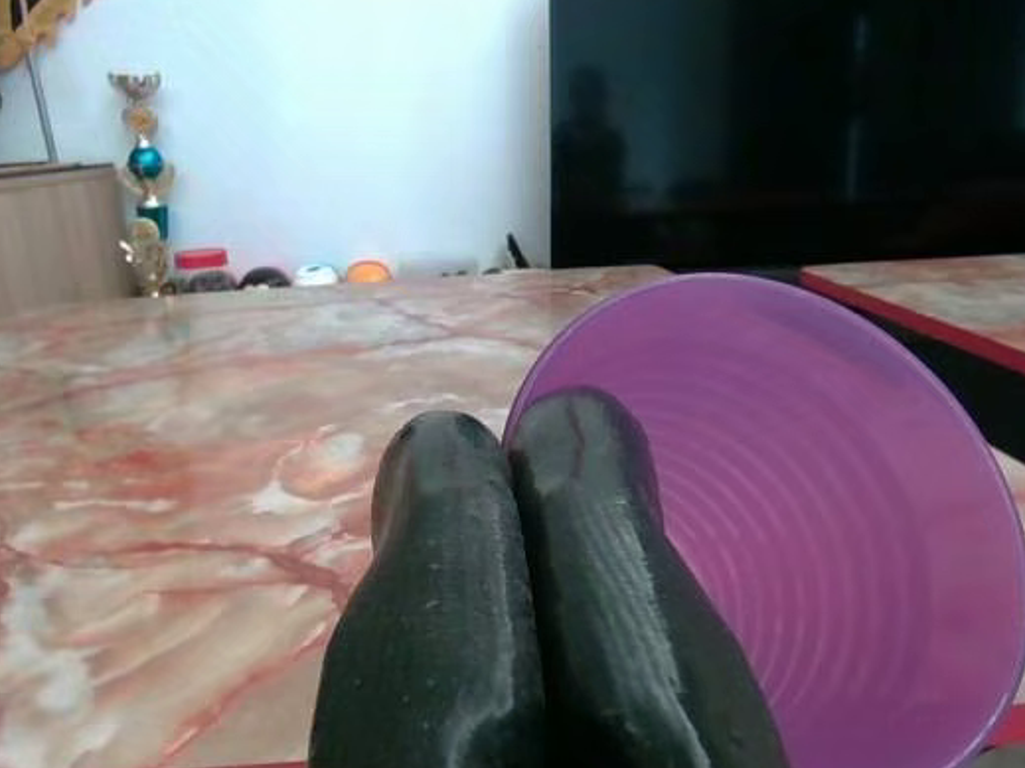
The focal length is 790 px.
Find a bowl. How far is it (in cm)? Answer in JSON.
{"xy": [838, 549], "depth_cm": 13.5}
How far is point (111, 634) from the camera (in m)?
0.343
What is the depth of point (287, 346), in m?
0.785
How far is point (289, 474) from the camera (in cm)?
48.9
